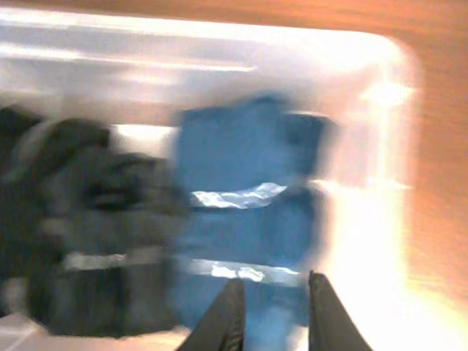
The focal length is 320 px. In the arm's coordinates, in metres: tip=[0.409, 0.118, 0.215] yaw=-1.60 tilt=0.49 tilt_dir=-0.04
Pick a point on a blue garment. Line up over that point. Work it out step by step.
Blue garment: pixel (245, 207)
Where the gripper would land: (262, 234)
Offset right in the picture ≈ -0.014 m
Offset up in the picture ≈ 0.021 m
Picture right, in the arm's axes = (cos(yaw), sin(yaw)) = (cos(-1.60), sin(-1.60)) = (-0.029, -1.000)
Picture up, in the arm's axes = (-sin(yaw), cos(yaw)) = (1.000, -0.029)
Move = offset right × picture right + offset up × picture up = -0.014 × (-0.029, -1.000) + 0.021 × (1.000, -0.029) = (0.021, 0.013) m
Target = tip + move = (0.409, 0.118) + (0.021, 0.013) = (0.430, 0.131) m
Length of the move = √(0.021² + 0.013²) = 0.025 m
Lined up before the move (within 0.02 m)? 0.025 ≥ 0.02, so no
